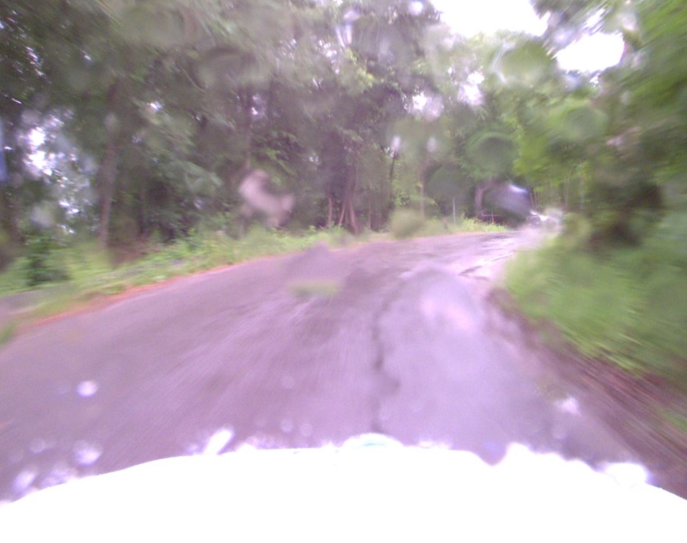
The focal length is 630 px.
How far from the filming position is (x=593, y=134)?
11345mm

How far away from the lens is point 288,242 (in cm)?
2470

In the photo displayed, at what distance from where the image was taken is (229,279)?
1405 cm

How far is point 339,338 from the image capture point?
25.0 ft

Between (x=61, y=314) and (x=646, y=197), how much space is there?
346 inches

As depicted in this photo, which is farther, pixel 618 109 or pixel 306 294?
pixel 306 294

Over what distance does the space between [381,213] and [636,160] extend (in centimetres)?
3736

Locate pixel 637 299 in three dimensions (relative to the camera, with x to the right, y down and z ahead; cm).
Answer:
(333, 29, 722)

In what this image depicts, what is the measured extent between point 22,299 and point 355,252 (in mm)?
15080

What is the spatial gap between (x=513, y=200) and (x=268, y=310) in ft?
227

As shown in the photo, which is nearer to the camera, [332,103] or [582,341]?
[582,341]

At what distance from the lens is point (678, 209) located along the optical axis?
4803mm

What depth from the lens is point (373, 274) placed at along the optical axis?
15.7m

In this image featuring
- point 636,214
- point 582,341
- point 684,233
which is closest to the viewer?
point 684,233

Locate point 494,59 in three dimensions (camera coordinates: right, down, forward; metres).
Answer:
(2.48, -3.42, 9.97)

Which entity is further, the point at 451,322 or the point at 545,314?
the point at 451,322

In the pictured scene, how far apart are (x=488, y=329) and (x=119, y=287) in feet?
22.7

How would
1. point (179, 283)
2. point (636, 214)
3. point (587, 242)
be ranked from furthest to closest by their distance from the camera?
point (179, 283)
point (587, 242)
point (636, 214)

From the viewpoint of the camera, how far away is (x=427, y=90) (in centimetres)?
3545

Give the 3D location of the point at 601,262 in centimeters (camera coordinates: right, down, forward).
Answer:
(392, -16, 961)

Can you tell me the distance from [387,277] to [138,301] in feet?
20.3

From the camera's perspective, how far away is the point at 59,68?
1753 centimetres

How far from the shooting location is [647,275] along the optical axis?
25.3ft
